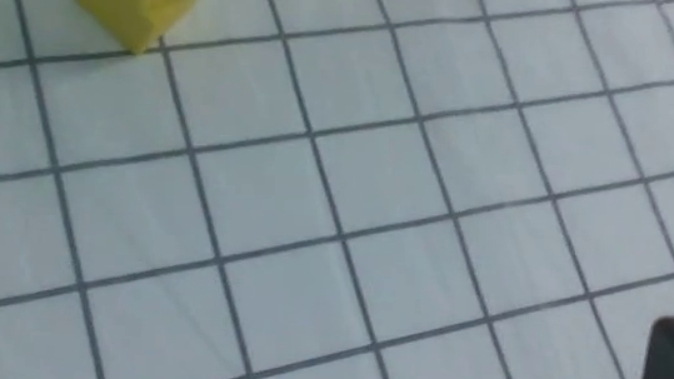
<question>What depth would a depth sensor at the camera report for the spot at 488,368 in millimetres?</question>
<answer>about 419 mm</answer>
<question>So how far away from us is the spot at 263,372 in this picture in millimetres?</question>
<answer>about 380 mm</answer>
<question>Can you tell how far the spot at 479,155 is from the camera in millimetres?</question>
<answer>about 453 mm</answer>
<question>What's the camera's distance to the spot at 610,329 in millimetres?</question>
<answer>about 450 mm</answer>
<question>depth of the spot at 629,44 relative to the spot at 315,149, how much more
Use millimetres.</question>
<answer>about 98 mm</answer>
